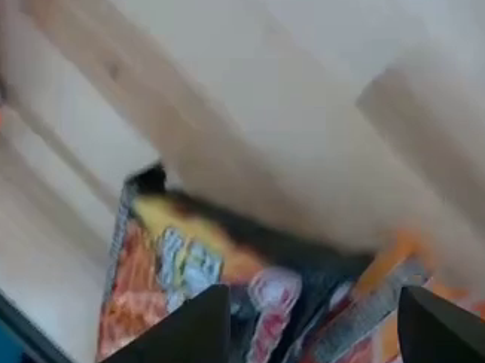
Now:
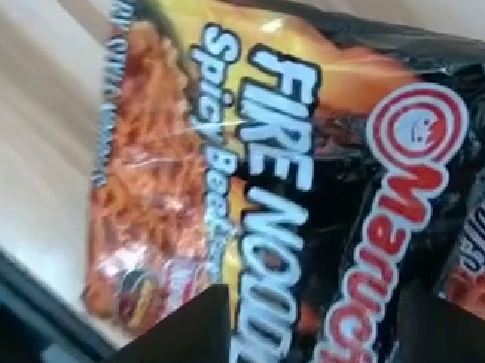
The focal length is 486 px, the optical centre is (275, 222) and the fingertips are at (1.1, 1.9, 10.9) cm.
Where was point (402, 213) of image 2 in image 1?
[267, 337]
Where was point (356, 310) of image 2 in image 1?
out of view
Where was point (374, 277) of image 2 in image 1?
out of view
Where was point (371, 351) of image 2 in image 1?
out of view
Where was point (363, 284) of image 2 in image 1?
out of view
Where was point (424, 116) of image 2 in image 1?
[277, 286]
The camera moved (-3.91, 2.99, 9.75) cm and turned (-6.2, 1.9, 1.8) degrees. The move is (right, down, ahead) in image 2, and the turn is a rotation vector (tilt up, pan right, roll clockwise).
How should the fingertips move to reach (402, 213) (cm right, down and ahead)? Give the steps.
In image 1: (267, 337)
Lens distortion: small
Without the rotation = (267, 337) rotated by (6.2, -1.9, -1.8) degrees = (254, 283)
Parallax in x = 254 - 402 = -148 px
Pixels from centre = 254 - 275 = -21 px
Depth = (focal length * move right - pixels from centre * move ahead) / parallax = (486 * (-3.91) - (-21) * 9.75) / (-148) = (-1900.26 - (-204.75)) / (-148) = -1695.51 / (-148) = 11.5 cm
Right of the camera = (x - centre x) * depth / focal length = (402 - 275) * 11.5 / 486 = 3.0 cm
Down from the camera = (y - centre y) * depth / focal length = (213 - 222) * 11.5 / 486 = -0.2 cm
Offset = (right, down, depth) - fingertips = (3.0, -0.2, 11.5) - (1.1, 1.9, 10.9) = (1.9, -2.1, 0.6) cm
Would the fingertips close on that exact spot? maybe
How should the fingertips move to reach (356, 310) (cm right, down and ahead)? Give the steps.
In image 1: out of view, so can't triangulate
Estimated depth ≈ 11.8 cm
Right of the camera = (x - centre x) * depth / focal length = (356 - 275) * 11.8 / 486 = 2.0 cm
Down from the camera = (y - centre y) * depth / focal length = (310 - 222) * 11.8 / 486 = 2.1 cm
Offset = (right, down, depth) - fingertips = (2.0, 2.1, 11.8) - (1.1, 1.9, 10.9) = (0.9, 0.2, 0.9) cm
Would the fingertips close on that exact spot? maybe
